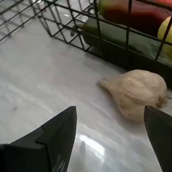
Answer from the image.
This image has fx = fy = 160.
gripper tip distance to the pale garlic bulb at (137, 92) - 4.3cm
